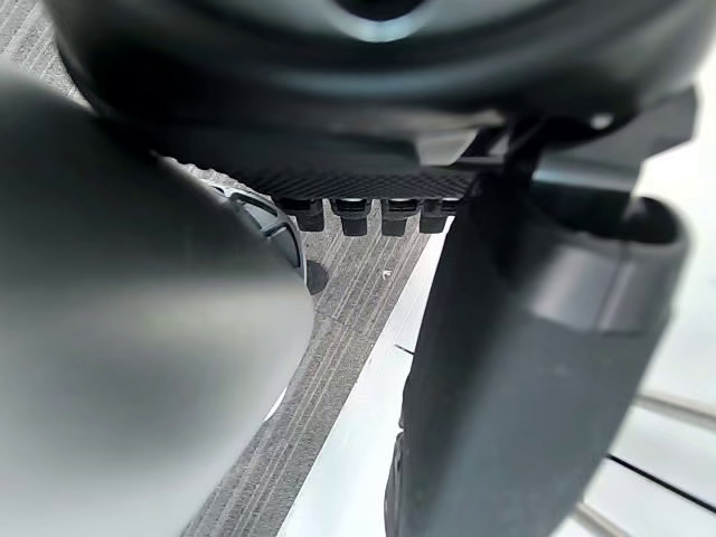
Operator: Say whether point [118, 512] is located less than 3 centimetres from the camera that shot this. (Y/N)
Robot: N
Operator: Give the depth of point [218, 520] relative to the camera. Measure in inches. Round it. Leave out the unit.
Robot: 23
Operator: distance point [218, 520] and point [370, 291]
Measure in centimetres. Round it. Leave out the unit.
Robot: 49
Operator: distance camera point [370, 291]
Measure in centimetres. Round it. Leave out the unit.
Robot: 64
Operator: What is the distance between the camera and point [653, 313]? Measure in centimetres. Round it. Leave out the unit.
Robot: 5
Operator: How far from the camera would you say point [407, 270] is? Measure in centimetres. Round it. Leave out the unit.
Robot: 65
